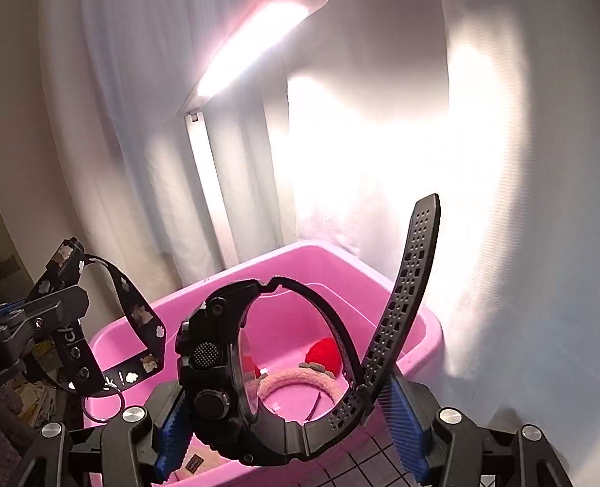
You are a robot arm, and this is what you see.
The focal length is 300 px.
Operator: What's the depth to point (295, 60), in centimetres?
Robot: 33.2 cm
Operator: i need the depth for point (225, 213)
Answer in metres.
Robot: 0.518 m
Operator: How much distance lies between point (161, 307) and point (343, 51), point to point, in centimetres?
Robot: 38.6 cm
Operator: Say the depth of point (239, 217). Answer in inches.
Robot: 23.4 in
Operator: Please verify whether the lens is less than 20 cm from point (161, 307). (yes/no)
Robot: no
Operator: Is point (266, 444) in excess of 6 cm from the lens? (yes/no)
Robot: yes
